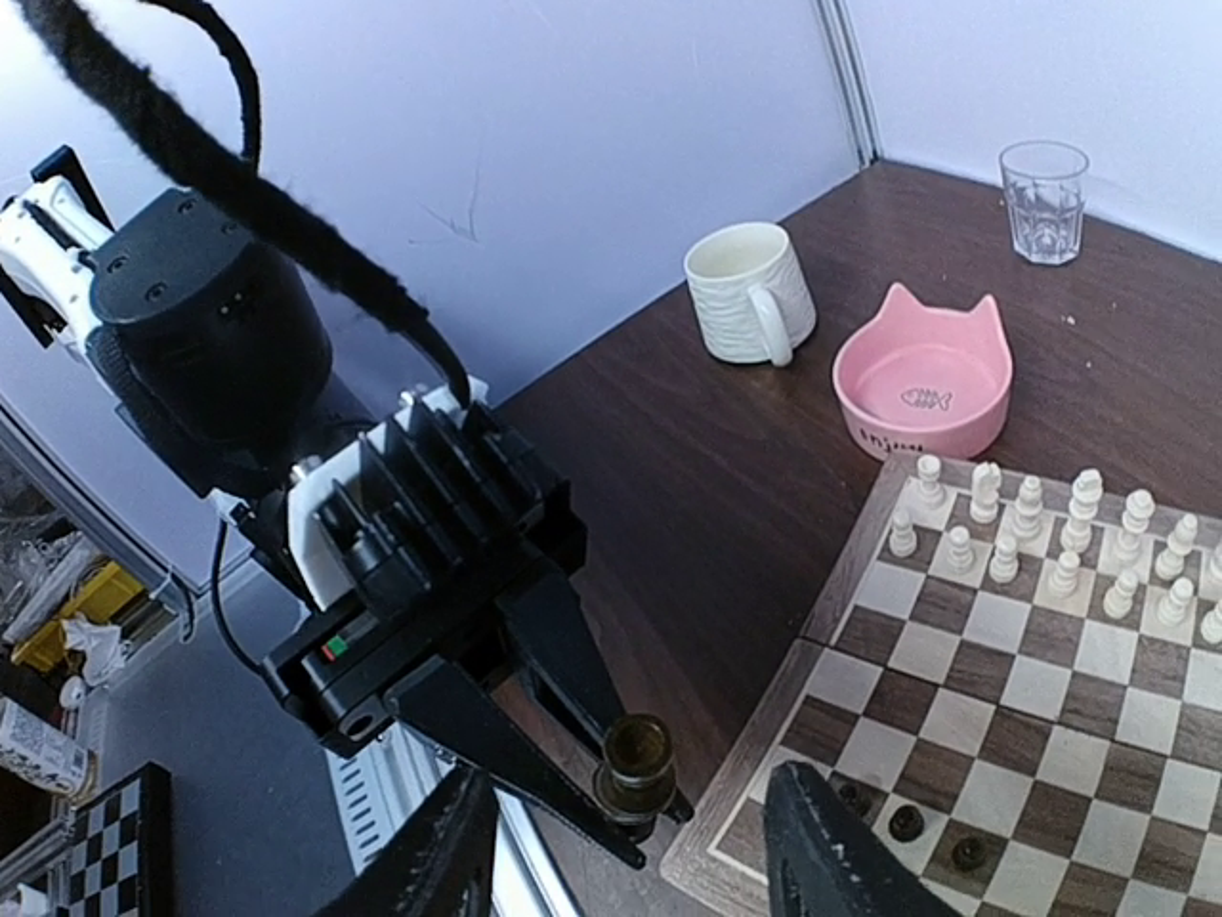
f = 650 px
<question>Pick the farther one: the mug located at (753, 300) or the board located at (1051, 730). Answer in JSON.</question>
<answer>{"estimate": "mug"}</answer>
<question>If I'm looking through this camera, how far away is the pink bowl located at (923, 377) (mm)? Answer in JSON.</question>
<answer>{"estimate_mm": 436}</answer>
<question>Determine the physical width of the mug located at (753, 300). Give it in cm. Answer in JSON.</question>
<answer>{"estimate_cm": 9.2}</answer>
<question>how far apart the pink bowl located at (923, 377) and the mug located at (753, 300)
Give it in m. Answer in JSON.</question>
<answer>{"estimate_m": 0.139}</answer>
